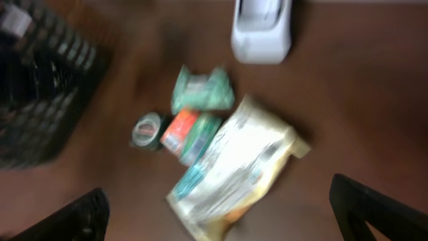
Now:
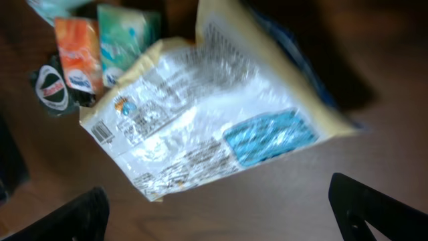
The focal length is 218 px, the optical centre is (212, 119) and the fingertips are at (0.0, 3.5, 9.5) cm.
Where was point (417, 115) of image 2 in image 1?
out of view
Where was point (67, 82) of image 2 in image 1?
[163, 138]
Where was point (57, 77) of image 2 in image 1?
[152, 129]
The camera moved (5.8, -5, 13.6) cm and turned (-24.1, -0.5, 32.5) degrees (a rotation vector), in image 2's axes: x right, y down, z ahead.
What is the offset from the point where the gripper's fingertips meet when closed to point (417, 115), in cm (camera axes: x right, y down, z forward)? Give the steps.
Match in image 1: out of view, so can't triangulate
Depth by eye ≈ 13.4 cm
Right of the camera ≈ 12.8 cm
Down from the camera ≈ -0.3 cm
Offset = (right, down, depth) − fingertips = (12.8, -0.3, 13.4) − (0.0, 3.5, 9.5) = (12.8, -3.8, 3.9) cm
Between the fingers? no
